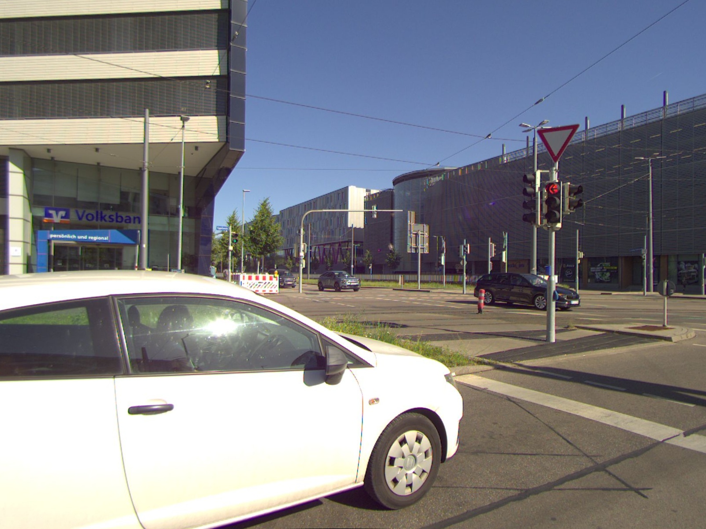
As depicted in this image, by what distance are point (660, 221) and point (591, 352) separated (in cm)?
6249

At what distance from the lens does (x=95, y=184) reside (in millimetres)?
30320

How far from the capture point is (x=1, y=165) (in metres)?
27.9

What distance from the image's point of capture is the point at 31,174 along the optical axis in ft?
93.5

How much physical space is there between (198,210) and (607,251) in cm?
5833

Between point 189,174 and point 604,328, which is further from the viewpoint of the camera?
point 189,174

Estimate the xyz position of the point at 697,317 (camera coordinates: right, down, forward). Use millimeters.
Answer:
(10926, 1629, 14089)

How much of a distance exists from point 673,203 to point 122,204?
6397cm

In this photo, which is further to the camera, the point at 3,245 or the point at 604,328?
the point at 3,245

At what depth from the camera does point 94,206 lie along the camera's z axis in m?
30.0

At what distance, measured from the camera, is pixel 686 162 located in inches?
2266

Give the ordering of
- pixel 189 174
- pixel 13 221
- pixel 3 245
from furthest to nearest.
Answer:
pixel 189 174 → pixel 3 245 → pixel 13 221

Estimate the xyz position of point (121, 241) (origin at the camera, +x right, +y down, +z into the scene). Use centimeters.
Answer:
(-1670, -160, 3087)

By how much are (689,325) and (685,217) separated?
5584 cm

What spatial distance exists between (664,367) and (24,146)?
33038mm

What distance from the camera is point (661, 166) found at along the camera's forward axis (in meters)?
59.0

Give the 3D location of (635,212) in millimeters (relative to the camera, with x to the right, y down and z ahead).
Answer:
(39064, -6961, 61387)

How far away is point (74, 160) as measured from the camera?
29.8m

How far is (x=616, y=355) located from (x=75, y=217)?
35.2m

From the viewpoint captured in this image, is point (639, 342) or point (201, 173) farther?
point (201, 173)

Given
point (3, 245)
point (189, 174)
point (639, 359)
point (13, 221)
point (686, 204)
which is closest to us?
point (639, 359)

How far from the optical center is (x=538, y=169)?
9292 mm

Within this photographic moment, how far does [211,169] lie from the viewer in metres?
32.1
